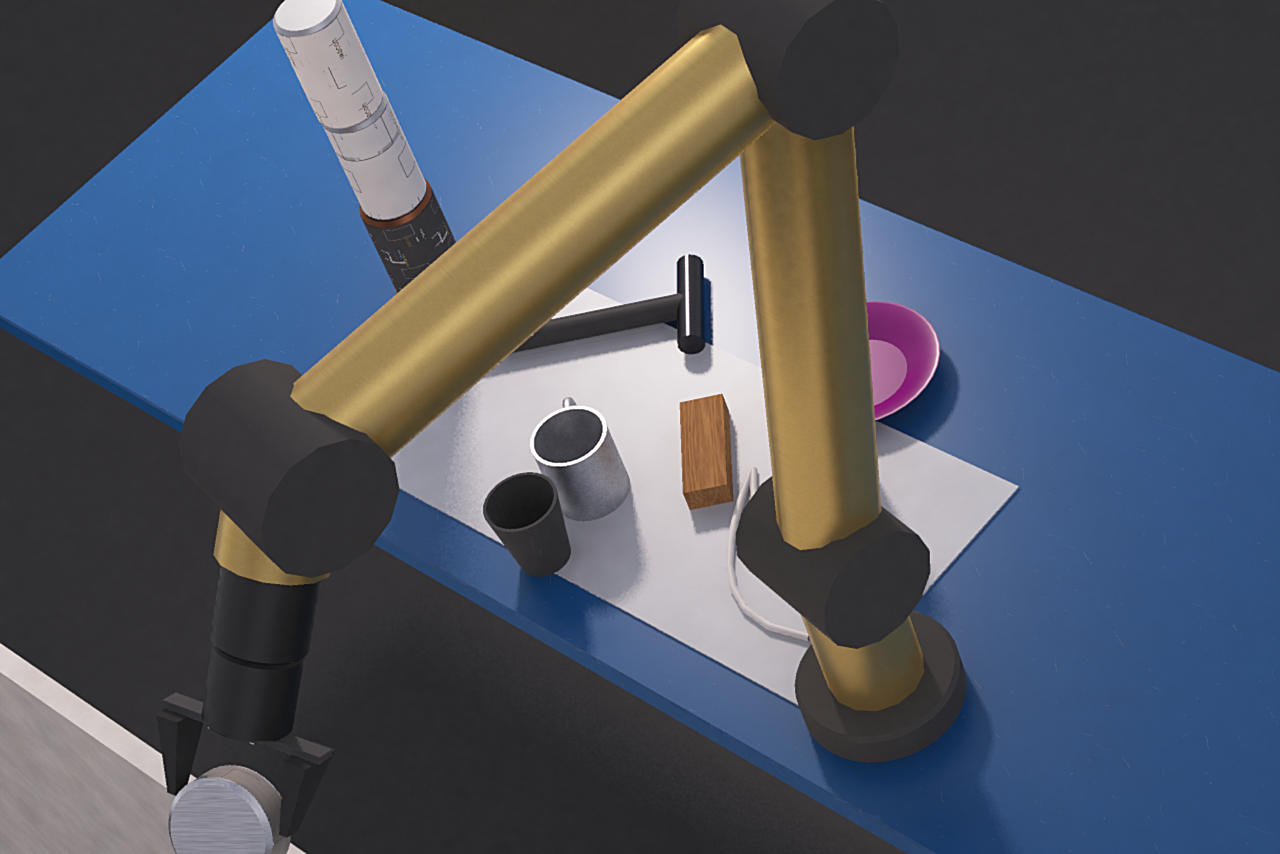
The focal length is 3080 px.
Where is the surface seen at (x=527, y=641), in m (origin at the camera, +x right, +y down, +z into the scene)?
(-0.142, 0.271, 3.887)

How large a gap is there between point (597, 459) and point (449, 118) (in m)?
0.635

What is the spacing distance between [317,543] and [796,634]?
0.675 metres

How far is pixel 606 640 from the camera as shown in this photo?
2.716 meters

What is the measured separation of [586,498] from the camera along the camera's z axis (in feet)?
9.163

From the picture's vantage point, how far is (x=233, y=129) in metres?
3.361

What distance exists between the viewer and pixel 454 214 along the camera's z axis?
3161 mm

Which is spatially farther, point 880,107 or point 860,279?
point 880,107

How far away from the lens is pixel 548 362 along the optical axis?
297.1 centimetres

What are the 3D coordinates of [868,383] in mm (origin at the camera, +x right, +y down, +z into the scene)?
(172, -33, 2322)

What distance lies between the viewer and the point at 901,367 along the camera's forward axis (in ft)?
9.282

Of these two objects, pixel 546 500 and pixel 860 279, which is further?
pixel 546 500

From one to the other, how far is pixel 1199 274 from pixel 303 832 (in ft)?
4.426

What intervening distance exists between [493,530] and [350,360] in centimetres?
67.7

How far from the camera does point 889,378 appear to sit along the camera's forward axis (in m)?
2.824

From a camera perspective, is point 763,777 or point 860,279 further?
point 763,777

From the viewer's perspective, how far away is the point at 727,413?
112.10 inches

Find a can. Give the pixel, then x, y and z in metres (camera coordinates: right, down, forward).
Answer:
(328, 61), at (-0.283, -0.333, 2.803)
